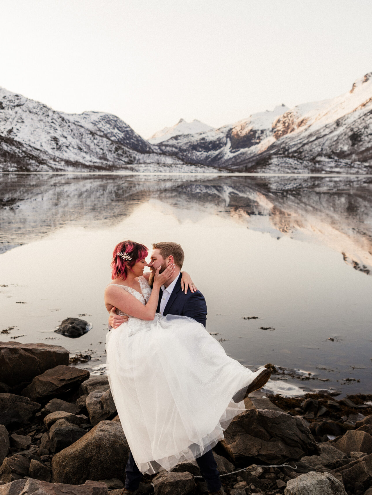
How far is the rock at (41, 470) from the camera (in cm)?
593.0
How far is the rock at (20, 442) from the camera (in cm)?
680.9
